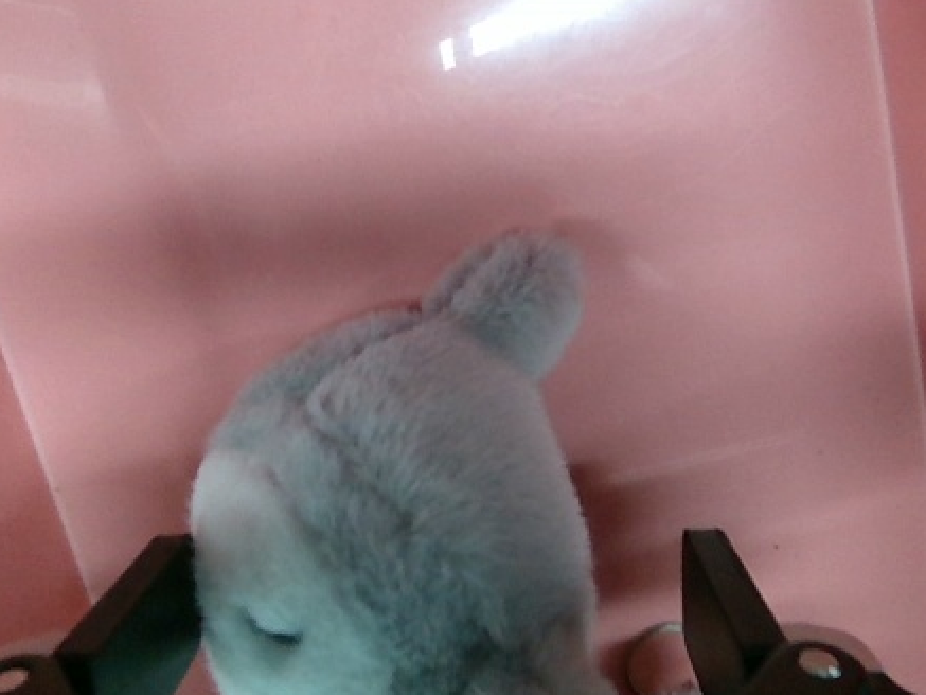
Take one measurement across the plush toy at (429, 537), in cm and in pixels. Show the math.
True size ~ 6.8 cm
Opposite edges: (197, 603), (576, 496)
Size in the image = sqrt((576 - 197)**2 + (603 - 496)**2) = 394 px
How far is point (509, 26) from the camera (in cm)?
18.2
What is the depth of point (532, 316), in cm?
17.4
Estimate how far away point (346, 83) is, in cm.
18.6
